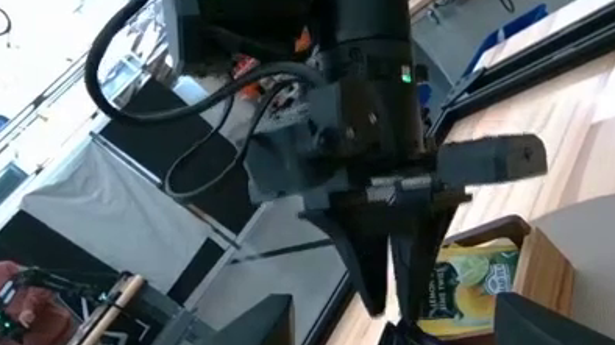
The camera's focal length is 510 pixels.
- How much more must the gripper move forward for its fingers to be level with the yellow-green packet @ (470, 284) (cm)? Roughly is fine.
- About 22 cm
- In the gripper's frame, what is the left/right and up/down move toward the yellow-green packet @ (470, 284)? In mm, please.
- 70 mm right, 98 mm down
